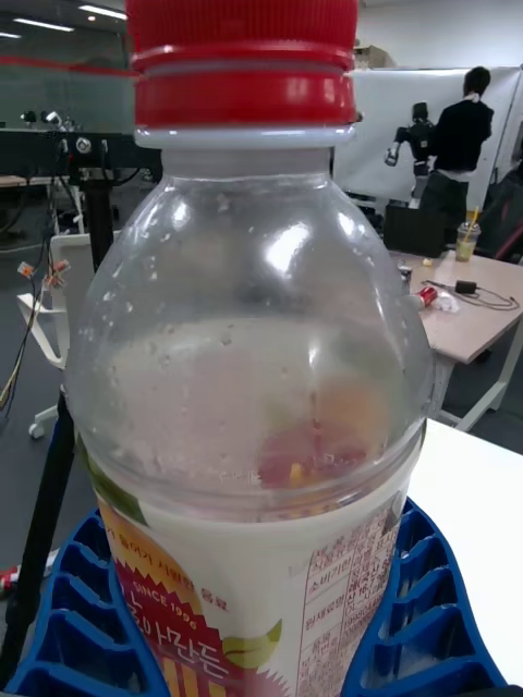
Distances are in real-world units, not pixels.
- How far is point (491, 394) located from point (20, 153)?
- Estimated: 2.12 m.
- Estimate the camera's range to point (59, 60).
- 5.61 m from the camera.
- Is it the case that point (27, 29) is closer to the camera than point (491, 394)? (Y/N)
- N
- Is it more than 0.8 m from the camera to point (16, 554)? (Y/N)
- Y
